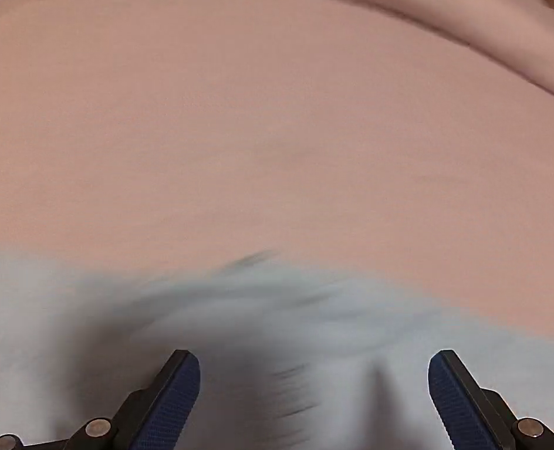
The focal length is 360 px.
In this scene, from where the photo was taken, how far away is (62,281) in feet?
0.498

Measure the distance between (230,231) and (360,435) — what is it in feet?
0.402

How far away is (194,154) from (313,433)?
0.564 ft

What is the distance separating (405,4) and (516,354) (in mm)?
420

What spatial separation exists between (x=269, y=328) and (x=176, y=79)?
20.1cm

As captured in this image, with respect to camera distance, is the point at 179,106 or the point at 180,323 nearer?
the point at 180,323

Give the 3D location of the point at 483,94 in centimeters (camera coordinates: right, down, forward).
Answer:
(23.9, -16.1, 36.1)

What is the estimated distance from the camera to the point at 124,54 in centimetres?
26.1

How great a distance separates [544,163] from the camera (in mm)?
320

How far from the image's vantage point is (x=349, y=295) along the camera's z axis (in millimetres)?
171

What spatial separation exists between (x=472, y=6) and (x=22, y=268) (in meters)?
0.554

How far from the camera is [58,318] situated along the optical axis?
0.464ft

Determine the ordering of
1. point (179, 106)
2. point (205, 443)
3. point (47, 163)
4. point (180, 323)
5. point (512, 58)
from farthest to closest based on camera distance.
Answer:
point (512, 58) → point (179, 106) → point (47, 163) → point (180, 323) → point (205, 443)

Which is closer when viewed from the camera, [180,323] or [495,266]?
[180,323]

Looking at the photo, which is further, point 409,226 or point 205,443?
point 409,226

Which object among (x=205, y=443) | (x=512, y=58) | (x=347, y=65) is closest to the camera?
(x=205, y=443)

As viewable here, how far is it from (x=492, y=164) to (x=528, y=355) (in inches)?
7.01

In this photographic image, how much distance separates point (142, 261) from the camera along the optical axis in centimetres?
17.5

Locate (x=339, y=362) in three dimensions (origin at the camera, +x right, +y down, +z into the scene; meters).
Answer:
(0.027, 0.062, 0.153)

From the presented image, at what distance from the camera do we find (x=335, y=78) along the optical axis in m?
0.297

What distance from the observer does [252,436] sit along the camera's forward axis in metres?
0.128

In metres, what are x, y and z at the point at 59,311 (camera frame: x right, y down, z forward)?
(-0.102, 0.037, 0.143)

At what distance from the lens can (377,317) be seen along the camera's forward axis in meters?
0.168
